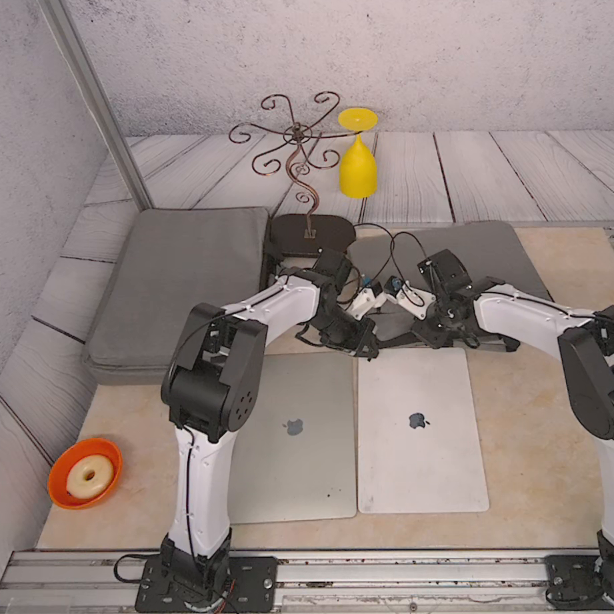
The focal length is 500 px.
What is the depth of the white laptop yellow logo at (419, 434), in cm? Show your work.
Actual span ~ 21.5 cm
Opposite edges: (358, 434), (480, 434)
Span in the image = 480 - 358 = 122 px
Depth = focal length * actual span / span in the image = 500 * 21.5 / 122 = 88.1 cm
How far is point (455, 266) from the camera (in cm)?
82.1
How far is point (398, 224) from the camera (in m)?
1.28
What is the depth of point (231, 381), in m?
0.55
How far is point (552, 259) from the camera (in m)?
1.18
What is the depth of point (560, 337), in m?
0.56
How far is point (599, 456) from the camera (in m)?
0.61
